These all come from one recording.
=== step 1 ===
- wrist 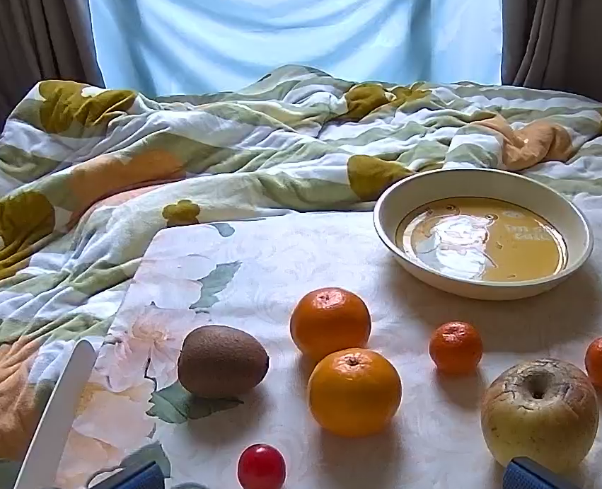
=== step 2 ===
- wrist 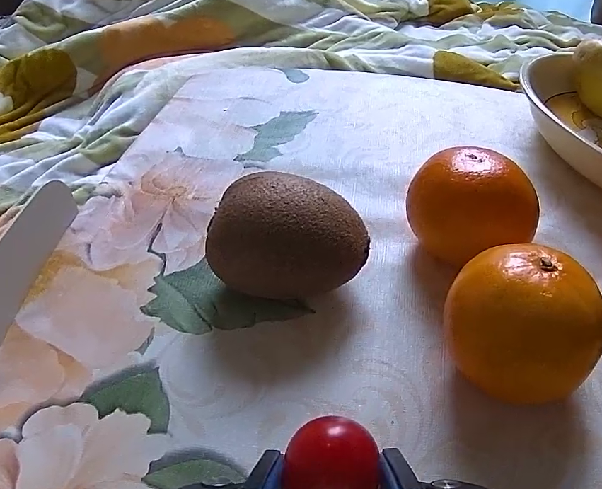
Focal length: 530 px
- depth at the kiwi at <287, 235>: 18.9 cm
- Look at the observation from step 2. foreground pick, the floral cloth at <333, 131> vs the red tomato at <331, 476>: the red tomato
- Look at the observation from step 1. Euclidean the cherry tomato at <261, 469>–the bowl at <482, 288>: 20.6 cm
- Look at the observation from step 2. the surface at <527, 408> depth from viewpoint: 16.6 cm
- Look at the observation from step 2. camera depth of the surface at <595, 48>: 29.4 cm
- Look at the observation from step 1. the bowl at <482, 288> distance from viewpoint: 37.0 cm
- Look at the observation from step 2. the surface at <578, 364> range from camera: 14.6 cm
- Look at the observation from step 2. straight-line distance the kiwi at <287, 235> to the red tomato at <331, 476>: 9.2 cm
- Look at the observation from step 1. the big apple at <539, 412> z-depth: 24.3 cm
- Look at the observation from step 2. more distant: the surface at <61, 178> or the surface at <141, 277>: the surface at <61, 178>
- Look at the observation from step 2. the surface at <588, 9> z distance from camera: 131.2 cm
